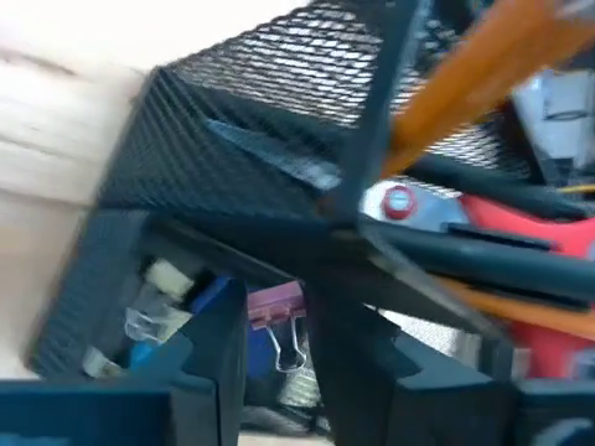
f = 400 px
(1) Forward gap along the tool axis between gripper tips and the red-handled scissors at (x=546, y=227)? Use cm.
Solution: Still 0.8 cm.
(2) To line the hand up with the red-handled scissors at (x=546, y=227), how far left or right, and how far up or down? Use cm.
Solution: Shift it 7.5 cm to the right and 1.7 cm up.
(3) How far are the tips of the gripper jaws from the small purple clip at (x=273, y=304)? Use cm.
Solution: About 0.5 cm from the small purple clip at (x=273, y=304).
